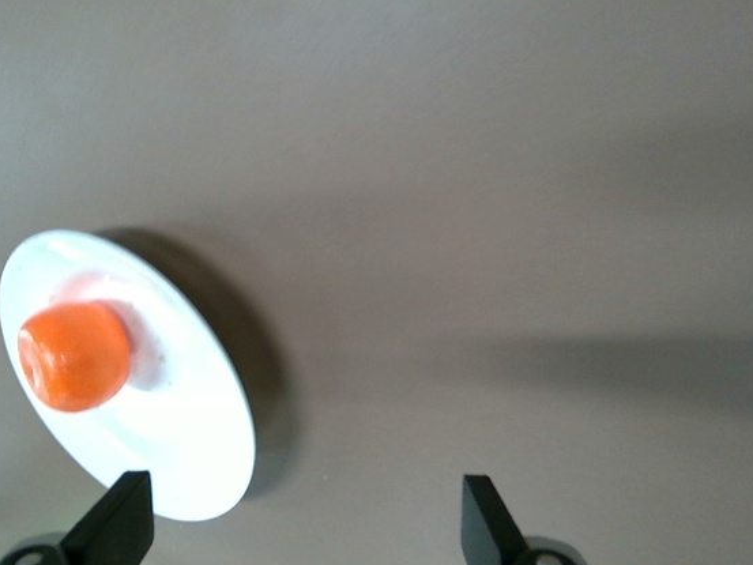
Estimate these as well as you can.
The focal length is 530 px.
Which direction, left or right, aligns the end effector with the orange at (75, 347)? left
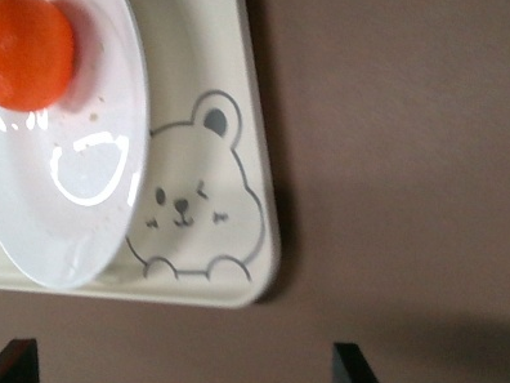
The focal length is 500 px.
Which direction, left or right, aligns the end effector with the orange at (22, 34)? left
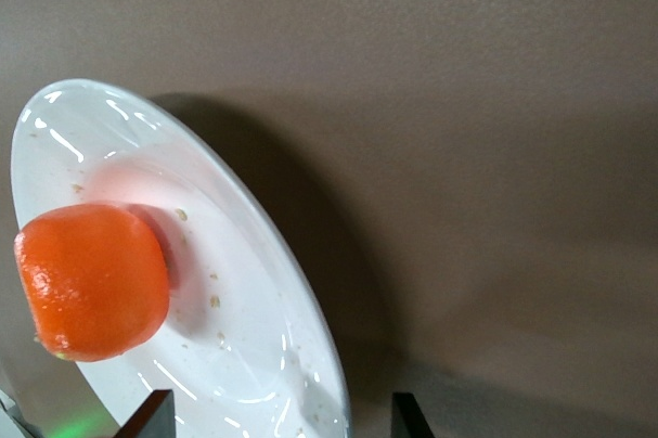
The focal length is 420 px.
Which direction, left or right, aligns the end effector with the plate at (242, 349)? left
